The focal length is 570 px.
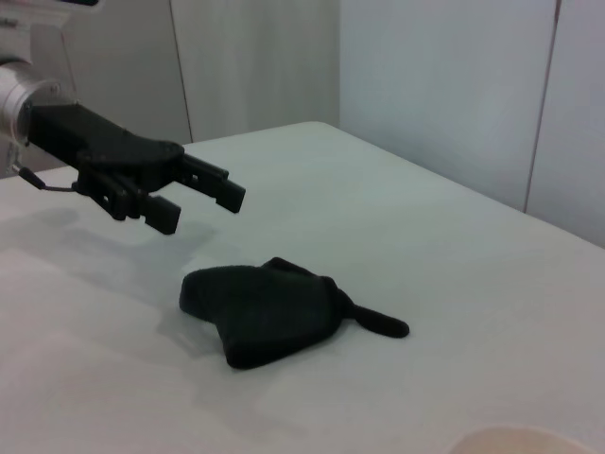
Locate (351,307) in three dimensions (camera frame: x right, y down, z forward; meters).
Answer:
(0.031, 0.057, 0.417)

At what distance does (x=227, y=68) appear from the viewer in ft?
4.79

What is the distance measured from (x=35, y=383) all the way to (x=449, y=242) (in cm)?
36.3

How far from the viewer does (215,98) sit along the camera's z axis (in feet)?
5.23

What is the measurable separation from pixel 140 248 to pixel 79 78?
53.29 inches

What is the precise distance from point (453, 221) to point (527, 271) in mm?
106

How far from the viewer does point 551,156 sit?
577 millimetres

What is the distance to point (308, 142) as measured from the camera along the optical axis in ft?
2.68

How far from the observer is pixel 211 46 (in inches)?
60.01

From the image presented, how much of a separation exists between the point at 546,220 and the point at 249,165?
0.36 metres

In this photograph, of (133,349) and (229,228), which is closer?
(133,349)

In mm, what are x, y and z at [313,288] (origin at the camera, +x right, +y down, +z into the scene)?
(4, 44, 425)

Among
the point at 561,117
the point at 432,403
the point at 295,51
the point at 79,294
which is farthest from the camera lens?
the point at 295,51

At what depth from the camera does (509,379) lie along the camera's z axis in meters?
0.37

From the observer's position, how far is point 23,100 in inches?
16.71

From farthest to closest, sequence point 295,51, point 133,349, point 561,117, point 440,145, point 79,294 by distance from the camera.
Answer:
1. point 295,51
2. point 440,145
3. point 561,117
4. point 79,294
5. point 133,349

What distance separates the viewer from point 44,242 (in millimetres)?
552

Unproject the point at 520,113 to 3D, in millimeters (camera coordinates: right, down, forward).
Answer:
(219, -119, 597)

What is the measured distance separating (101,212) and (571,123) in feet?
1.58

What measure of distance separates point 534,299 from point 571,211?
0.16m

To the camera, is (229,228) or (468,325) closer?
(468,325)

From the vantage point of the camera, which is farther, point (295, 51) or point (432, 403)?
point (295, 51)

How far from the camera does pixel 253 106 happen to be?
1.36 m
